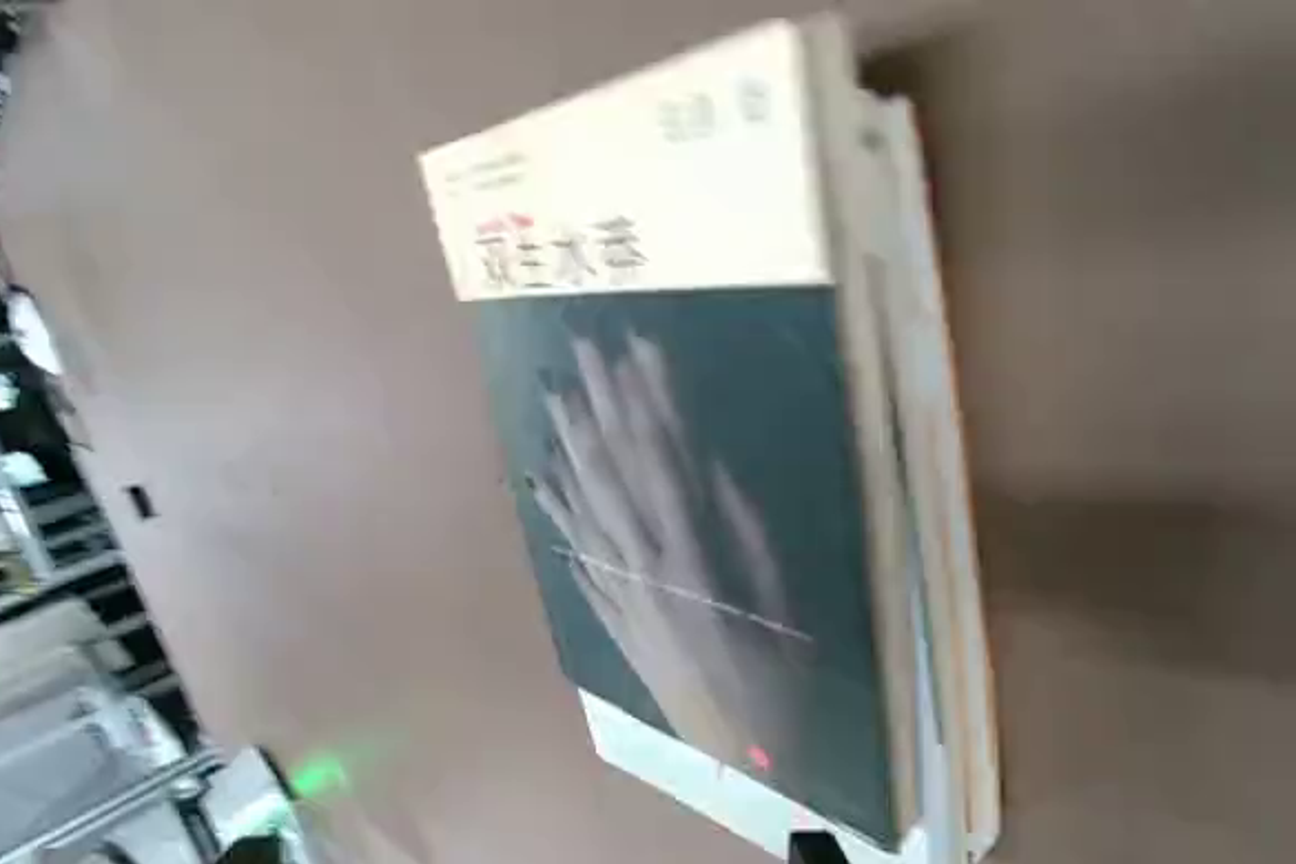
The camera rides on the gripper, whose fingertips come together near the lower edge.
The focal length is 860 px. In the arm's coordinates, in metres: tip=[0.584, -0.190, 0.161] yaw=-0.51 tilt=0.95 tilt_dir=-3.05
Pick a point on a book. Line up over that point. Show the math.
Book: pixel (692, 264)
Spot straight below the gripper: (874, 598)
Error right in the image ≈ -0.060 m
Error up in the image ≈ 0.071 m
Image right, in the arm's axes = (cos(yaw), sin(yaw)) = (cos(-0.51), sin(-0.51)) = (0.873, -0.488)
Image up, in the arm's axes = (-sin(yaw), cos(yaw)) = (0.488, 0.873)
Move = error right × image right + error up × image up = -0.060 × (0.873, -0.488) + 0.071 × (0.488, 0.873) = (-0.018, 0.091) m
Goal = tip + move = (0.584, -0.190) + (-0.018, 0.091) = (0.566, -0.099) m
Length of the move = √((-0.018)² + 0.091²) = 0.093 m
Lined up before moving (within 0.02 m)? 0.093 ≥ 0.02, so no
